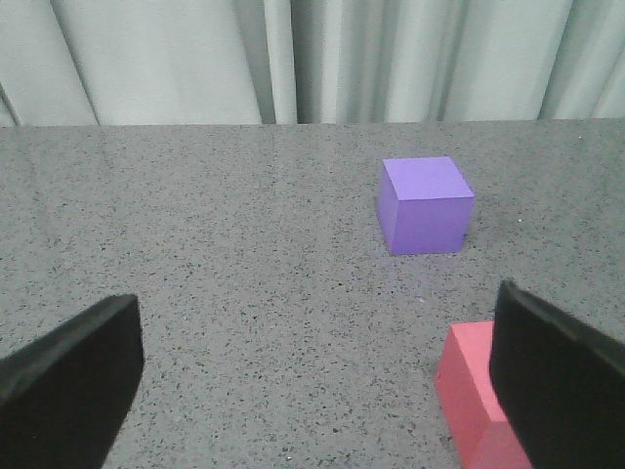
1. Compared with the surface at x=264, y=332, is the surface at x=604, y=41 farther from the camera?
yes
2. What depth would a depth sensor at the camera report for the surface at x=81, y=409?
The surface at x=81, y=409 appears at a camera distance of 0.075 m.
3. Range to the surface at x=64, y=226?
The z-distance from the camera to the surface at x=64, y=226 is 0.435 m.
